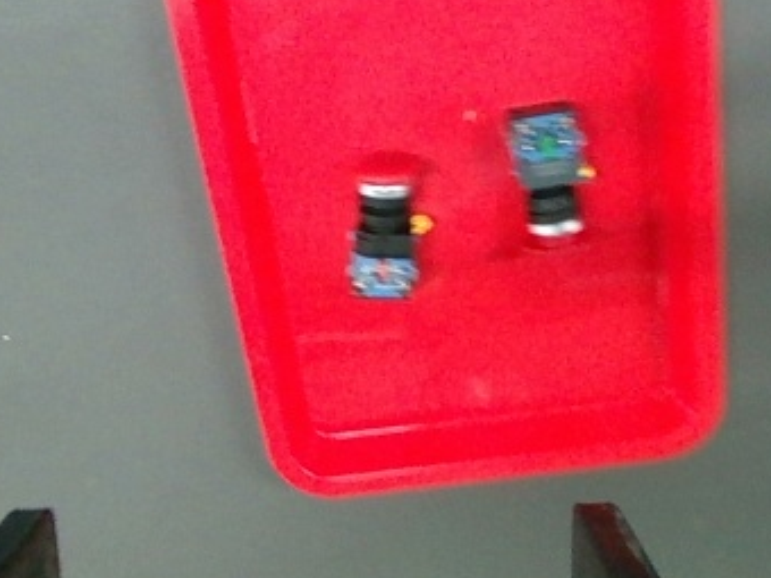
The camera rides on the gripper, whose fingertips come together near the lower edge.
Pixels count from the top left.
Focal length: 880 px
<question>Tell me the along-axis distance from the gripper's tips to the red tray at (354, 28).
[A] 0.31 m [B] 0.61 m</question>
<answer>[A]</answer>
<question>Gripper vs the red tray in the camera picture: move up or move down to point straight at it?
[A] up [B] down</question>
<answer>[A]</answer>
